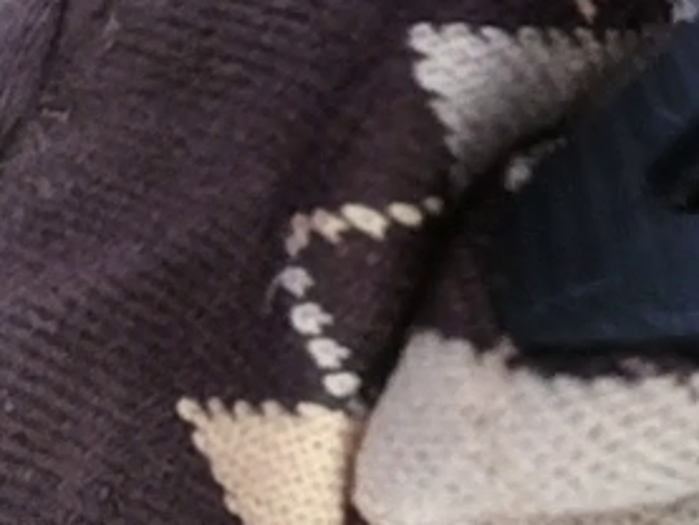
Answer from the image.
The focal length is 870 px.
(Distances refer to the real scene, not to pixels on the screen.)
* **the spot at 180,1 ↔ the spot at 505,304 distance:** 4.1cm.
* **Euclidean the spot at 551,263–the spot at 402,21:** 2.9cm.
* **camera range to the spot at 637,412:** 5.8cm.
